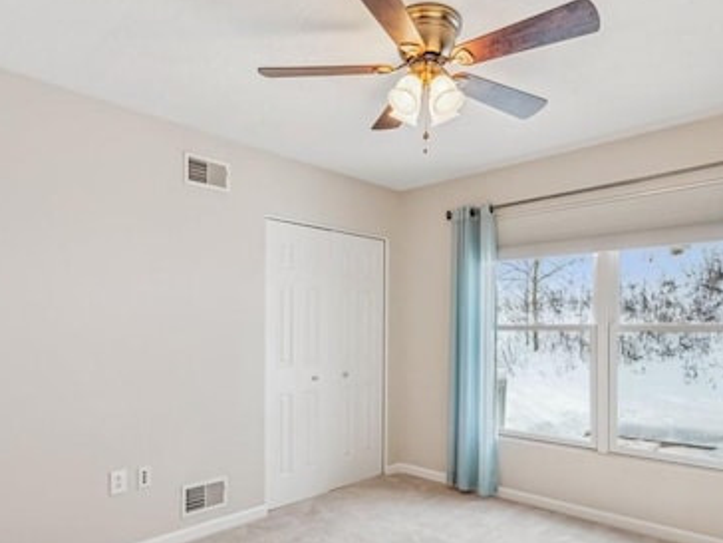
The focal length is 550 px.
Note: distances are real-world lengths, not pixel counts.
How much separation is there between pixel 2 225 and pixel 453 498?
322 centimetres

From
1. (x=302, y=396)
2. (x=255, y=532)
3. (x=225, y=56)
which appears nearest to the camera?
(x=225, y=56)

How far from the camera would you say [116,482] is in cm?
296

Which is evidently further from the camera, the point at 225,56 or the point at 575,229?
the point at 575,229

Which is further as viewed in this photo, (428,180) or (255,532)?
(428,180)

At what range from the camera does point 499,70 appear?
264 cm

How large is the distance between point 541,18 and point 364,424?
344 centimetres

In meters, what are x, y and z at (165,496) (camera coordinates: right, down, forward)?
(-1.13, 1.31, 3.14)

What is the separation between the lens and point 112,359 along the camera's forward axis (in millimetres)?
3009

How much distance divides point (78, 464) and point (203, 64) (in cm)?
208

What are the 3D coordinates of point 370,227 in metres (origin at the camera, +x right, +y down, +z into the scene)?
(0.09, -0.34, 4.58)

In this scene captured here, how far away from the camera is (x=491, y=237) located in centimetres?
406

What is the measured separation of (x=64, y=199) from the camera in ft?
9.55

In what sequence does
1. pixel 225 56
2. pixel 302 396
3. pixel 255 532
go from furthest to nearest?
pixel 302 396, pixel 255 532, pixel 225 56

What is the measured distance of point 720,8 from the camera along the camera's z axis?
2123 millimetres

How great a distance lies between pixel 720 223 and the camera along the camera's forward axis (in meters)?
3.04

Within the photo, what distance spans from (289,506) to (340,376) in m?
1.03

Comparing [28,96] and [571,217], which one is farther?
[571,217]

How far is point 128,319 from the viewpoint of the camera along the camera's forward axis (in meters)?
3.09

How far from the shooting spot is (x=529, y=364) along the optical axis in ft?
12.8

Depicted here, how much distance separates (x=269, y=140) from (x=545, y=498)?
3050mm

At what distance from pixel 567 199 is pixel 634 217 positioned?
1.55 ft

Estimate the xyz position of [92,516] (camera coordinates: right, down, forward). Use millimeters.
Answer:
(-1402, 1287, 2855)
